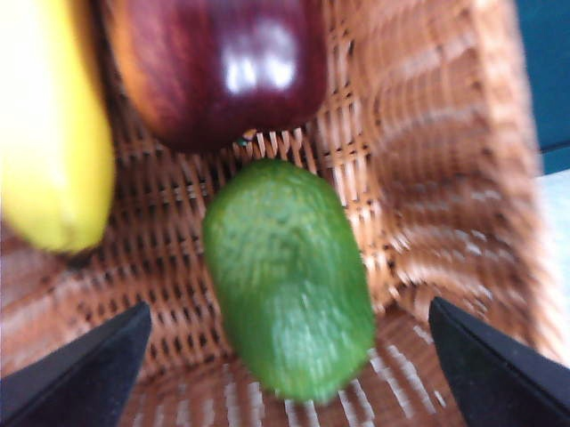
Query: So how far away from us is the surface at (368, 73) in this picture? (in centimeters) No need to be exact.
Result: ~16 centimeters
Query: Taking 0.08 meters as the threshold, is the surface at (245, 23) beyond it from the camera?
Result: Yes
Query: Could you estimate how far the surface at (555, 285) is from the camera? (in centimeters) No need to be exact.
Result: ~12 centimeters
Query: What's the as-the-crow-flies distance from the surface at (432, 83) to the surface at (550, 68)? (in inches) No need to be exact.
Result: ~3 inches
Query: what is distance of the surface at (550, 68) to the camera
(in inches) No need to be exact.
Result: ~7 inches
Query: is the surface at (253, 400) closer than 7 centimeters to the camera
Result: No
